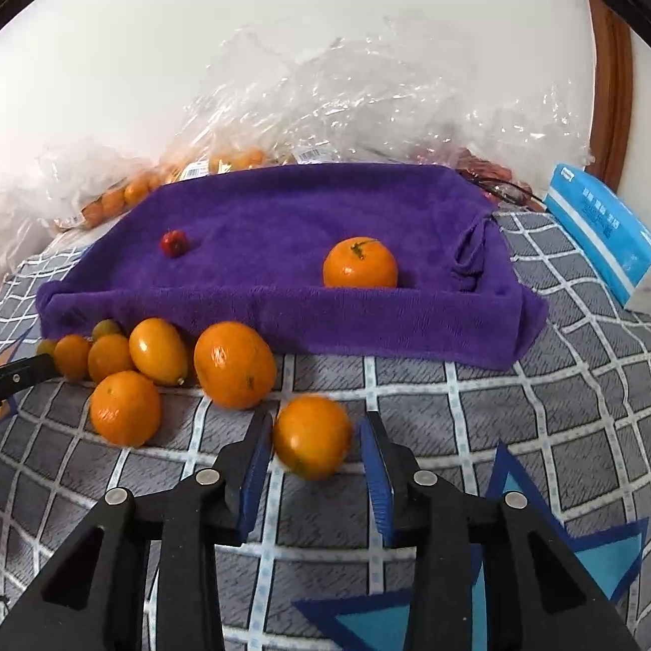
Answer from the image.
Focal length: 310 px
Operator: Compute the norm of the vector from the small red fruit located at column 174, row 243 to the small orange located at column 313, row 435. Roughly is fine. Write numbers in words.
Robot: Two hundred eleven millimetres
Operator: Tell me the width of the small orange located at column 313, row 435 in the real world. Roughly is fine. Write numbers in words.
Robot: Thirty millimetres
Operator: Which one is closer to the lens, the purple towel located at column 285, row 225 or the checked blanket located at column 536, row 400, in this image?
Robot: The checked blanket
